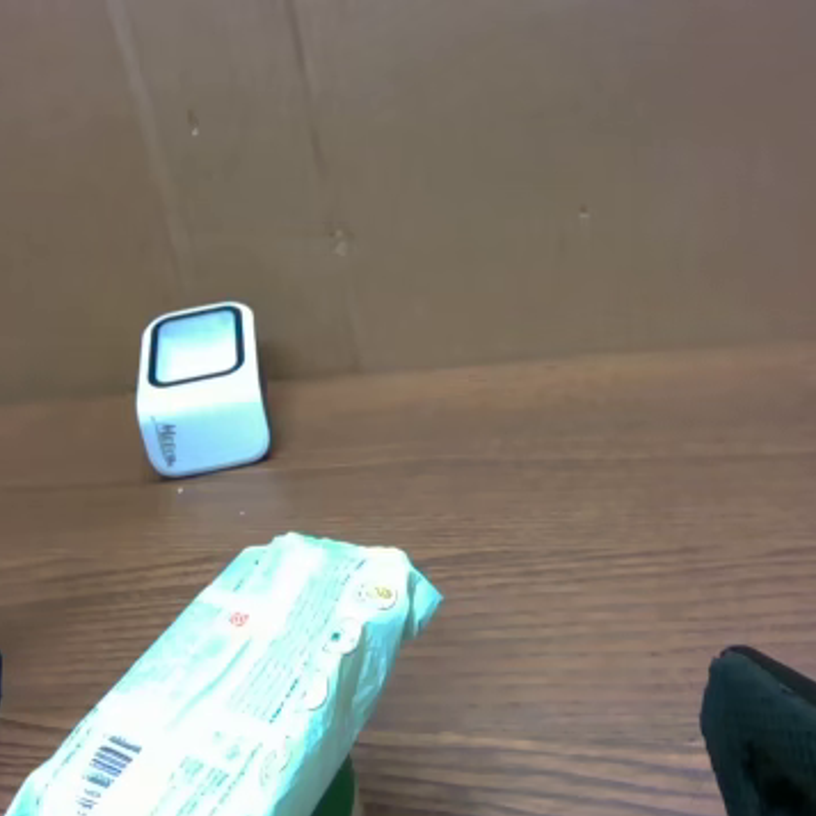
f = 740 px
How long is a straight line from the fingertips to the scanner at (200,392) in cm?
44.6 centimetres
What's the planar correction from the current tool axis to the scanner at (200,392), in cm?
11.1 centimetres left, 13.6 centimetres down
